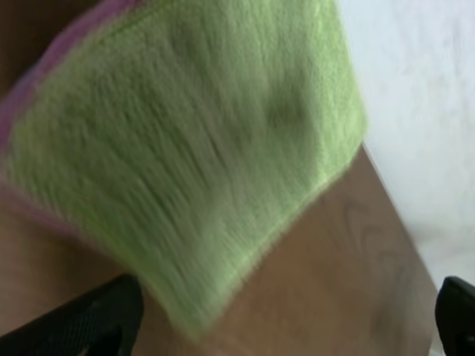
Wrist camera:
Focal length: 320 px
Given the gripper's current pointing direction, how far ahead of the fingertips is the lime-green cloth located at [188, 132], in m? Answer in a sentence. The lime-green cloth located at [188, 132] lies ahead of the gripper tips, along the gripper axis, by 0.050 meters.
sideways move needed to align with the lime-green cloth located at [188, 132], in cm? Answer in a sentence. I need to move sideways to line up with the lime-green cloth located at [188, 132], and the move is 3.7 centimeters left.
